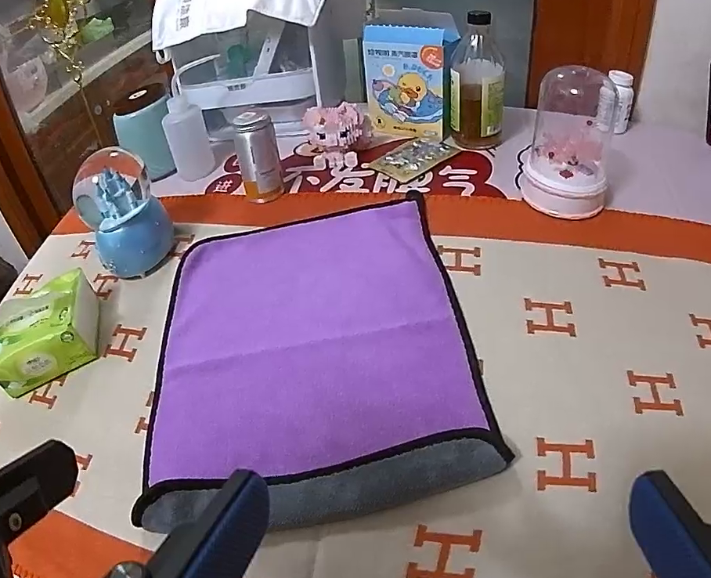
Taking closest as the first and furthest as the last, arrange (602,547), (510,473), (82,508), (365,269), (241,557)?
(241,557)
(602,547)
(510,473)
(82,508)
(365,269)

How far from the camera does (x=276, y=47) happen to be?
63.6 cm

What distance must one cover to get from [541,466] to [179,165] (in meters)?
0.63

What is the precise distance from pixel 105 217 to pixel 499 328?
1.526 feet

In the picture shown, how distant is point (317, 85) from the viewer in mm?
666

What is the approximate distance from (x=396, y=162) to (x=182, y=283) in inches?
12.62

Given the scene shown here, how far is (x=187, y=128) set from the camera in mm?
643

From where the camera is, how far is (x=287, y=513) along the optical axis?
315mm

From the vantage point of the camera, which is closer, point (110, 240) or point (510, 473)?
point (510, 473)

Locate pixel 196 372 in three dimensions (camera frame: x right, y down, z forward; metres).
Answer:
(-0.149, 0.073, 0.425)

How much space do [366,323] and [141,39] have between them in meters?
1.94

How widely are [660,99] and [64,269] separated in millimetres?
977

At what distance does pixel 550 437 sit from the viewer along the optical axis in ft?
1.10

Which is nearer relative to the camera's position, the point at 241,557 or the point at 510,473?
the point at 241,557

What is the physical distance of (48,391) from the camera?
1.453 ft

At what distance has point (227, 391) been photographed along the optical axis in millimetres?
405

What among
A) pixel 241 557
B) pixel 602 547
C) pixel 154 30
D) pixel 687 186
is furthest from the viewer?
pixel 154 30

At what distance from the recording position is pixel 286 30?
61.6 cm

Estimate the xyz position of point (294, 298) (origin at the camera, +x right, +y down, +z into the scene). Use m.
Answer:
(-0.060, 0.008, 0.472)

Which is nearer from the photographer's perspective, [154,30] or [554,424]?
[554,424]

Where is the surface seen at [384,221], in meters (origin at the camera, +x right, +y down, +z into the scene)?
(0.032, -0.076, 0.538)

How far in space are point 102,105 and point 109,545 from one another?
171.5cm

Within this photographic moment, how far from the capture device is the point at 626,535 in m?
0.27
